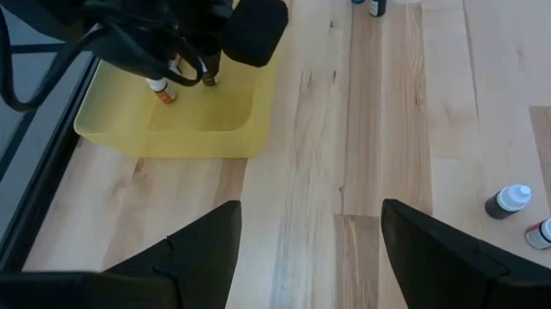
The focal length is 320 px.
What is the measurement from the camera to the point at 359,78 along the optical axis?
338mm

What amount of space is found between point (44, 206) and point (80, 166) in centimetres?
5.7

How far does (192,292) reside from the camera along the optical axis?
66 millimetres

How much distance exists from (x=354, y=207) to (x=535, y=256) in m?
0.141

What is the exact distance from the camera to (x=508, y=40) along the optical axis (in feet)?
1.040

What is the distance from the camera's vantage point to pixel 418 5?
364 mm

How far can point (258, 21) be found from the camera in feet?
0.859

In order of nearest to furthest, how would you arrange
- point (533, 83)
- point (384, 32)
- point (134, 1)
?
point (134, 1) → point (533, 83) → point (384, 32)

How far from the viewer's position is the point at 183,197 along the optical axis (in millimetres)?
325

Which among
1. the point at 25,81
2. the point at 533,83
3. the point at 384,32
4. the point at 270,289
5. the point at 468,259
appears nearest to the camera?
the point at 468,259

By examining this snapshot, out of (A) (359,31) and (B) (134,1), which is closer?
(B) (134,1)

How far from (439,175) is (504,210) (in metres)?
0.057

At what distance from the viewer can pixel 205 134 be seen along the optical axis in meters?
0.274

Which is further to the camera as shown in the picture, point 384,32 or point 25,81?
point 25,81

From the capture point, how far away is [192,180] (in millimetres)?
331

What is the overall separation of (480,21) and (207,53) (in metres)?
0.293

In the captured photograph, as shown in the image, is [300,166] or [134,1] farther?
[300,166]

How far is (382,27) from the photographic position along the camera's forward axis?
0.362 meters

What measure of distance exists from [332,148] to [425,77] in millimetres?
124

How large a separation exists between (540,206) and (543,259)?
42 millimetres

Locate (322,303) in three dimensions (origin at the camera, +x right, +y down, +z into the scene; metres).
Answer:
(0.038, 0.122, 0.251)

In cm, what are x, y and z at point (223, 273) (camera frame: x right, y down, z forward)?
(-1.4, 3.3, 8.6)

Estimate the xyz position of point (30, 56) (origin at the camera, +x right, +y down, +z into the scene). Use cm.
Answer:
(-153.3, -61.3, 201.1)
